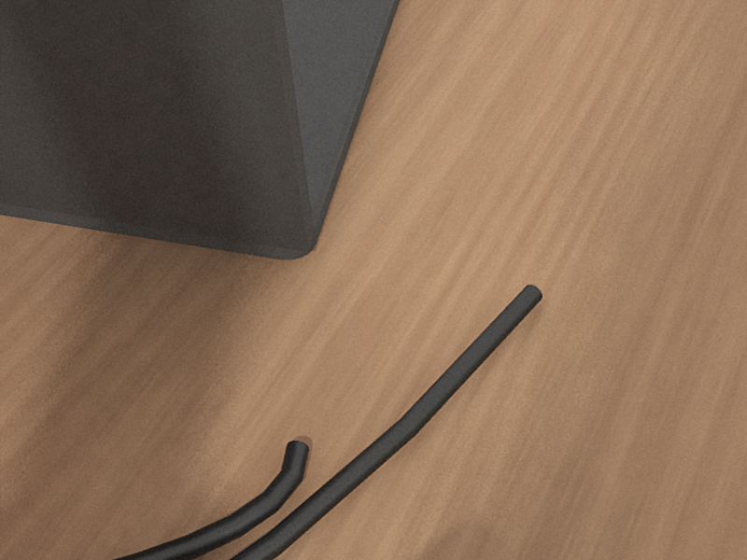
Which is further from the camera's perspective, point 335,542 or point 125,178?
point 125,178

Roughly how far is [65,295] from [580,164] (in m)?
0.18

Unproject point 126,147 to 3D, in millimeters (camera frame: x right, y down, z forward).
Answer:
(-71, -38, 347)

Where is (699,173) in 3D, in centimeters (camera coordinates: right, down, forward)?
(11.3, -3.7, 42.0)

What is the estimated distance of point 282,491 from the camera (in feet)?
1.05

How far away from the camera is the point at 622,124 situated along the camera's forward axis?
0.44m

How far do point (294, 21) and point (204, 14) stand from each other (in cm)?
17.2

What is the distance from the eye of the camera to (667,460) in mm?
335

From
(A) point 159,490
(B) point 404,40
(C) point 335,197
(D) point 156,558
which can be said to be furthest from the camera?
(B) point 404,40

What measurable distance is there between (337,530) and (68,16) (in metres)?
0.15

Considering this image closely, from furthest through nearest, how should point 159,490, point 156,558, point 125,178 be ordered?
point 125,178, point 159,490, point 156,558

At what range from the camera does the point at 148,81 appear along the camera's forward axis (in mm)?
318

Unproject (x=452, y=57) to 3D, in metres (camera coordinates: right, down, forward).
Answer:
(0.030, -0.085, 0.464)

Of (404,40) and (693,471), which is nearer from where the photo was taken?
(693,471)

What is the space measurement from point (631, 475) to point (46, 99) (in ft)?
0.63

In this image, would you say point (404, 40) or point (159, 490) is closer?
point (159, 490)

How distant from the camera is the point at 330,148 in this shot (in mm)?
407

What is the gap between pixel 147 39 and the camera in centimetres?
30.3

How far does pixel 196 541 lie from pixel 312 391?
0.200ft

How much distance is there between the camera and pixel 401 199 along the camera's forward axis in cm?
40.8

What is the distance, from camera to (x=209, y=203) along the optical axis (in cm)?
36.5

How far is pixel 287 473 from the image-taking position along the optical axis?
322mm

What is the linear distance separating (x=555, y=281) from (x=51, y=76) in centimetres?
16.4
